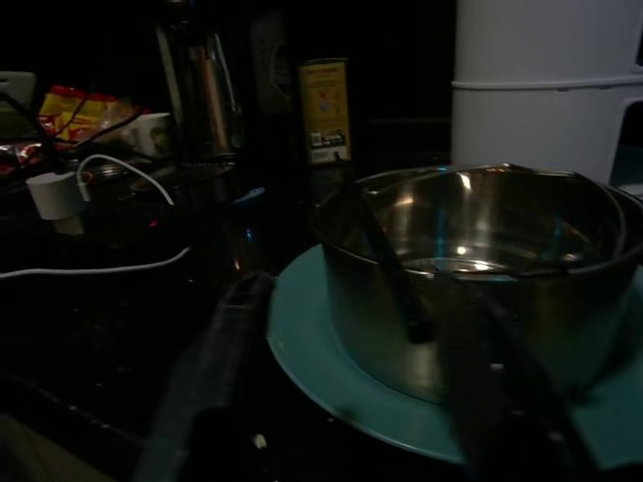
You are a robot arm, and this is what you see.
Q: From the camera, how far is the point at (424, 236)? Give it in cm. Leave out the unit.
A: 24.9
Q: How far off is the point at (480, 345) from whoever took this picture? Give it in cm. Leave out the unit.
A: 8.0
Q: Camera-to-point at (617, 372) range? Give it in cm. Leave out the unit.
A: 16.7
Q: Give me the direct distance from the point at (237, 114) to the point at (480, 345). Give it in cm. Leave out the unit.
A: 50.4
